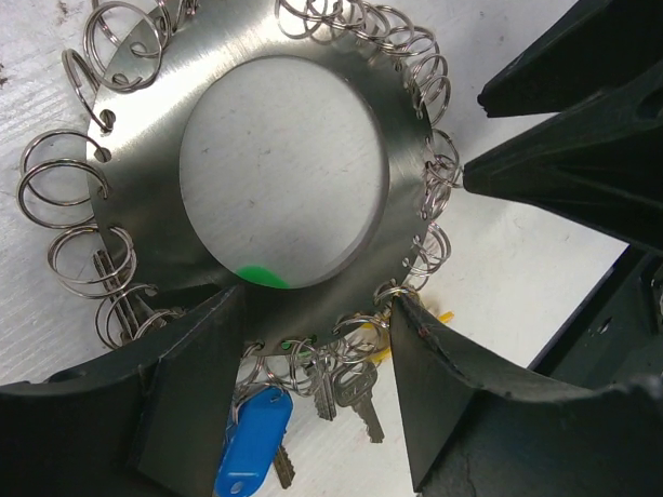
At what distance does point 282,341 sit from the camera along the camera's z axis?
0.17 m

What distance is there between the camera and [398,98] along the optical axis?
0.18 m

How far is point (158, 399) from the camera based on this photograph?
0.252 feet

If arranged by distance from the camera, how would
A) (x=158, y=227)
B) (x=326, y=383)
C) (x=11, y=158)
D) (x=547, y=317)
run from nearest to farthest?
(x=11, y=158) < (x=158, y=227) < (x=326, y=383) < (x=547, y=317)

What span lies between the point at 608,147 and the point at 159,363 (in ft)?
0.43

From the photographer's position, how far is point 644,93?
0.11 metres

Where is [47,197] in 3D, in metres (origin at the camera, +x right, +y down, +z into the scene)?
(-0.084, -0.015, 0.125)

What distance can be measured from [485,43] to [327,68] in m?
0.09

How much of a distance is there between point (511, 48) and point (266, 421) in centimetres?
21.6

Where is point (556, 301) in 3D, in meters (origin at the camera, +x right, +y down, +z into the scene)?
(0.150, 0.036, 0.281)

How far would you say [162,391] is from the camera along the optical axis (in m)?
0.08

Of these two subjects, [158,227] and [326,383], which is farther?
[326,383]

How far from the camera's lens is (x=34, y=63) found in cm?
11.8

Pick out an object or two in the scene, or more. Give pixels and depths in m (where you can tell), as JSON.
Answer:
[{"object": "large flat silver metal keyring", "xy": [279, 116]}, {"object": "small blue-headed key", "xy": [252, 445], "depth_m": 0.170}]

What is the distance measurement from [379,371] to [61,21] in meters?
0.18

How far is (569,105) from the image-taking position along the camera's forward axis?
17.3 centimetres

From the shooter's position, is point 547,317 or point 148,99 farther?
point 547,317

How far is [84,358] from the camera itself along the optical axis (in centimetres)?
13.7
